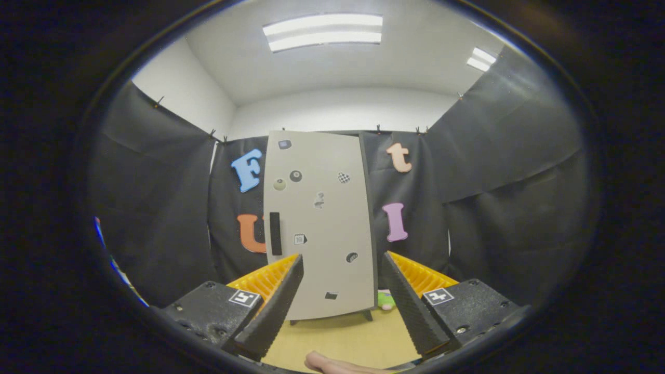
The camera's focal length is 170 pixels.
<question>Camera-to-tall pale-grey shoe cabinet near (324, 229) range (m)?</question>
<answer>about 0.342 metres</answer>
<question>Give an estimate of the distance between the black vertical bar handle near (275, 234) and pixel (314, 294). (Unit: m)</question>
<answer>about 0.165 metres</answer>
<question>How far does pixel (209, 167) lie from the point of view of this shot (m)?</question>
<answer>about 0.949 metres</answer>
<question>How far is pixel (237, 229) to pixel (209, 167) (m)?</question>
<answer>about 0.558 metres</answer>
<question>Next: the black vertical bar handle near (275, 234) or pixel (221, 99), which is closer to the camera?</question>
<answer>the black vertical bar handle near (275, 234)</answer>
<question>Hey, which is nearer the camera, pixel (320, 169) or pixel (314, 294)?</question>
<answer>pixel (314, 294)</answer>
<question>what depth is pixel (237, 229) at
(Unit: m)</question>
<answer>about 0.886 metres</answer>
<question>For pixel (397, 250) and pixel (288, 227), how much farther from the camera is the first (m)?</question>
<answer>about 0.544 metres</answer>
